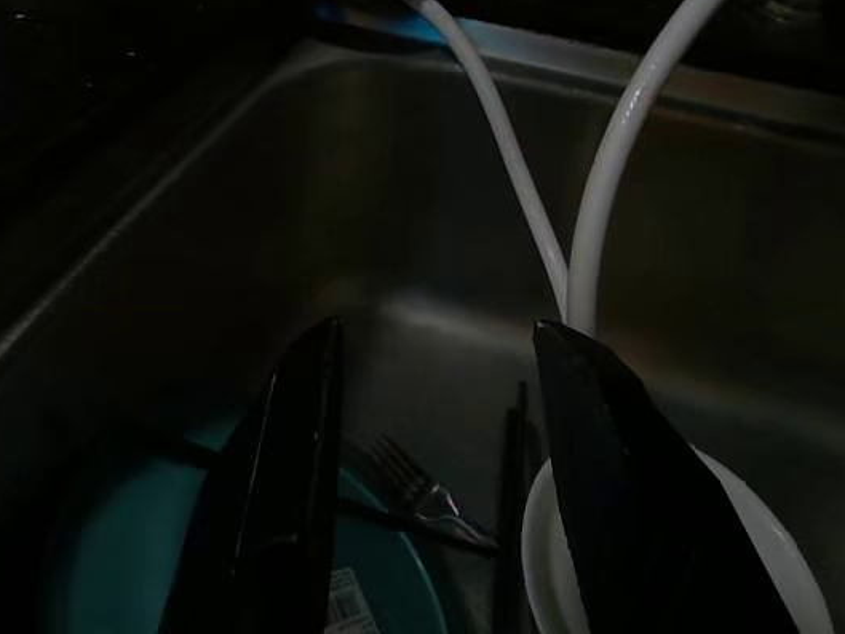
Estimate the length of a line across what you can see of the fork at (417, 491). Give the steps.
True span ≈ 8.0 cm
Edge pixels: (369, 447), (471, 541)
Span in pixels = sqrt((471 - 369)^2 + (541 - 447)^2) = 139 px
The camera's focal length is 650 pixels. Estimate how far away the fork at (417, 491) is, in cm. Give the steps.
Depth = focal length * true span / span in pixels = 650 * 8.0 / 139 = 37.4 cm
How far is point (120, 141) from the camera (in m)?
0.237
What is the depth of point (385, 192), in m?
0.388
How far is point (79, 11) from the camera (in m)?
0.291
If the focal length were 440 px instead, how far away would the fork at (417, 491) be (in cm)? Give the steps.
Depth = focal length * true span / span in pixels = 440 * 8.0 / 139 = 25.3 cm
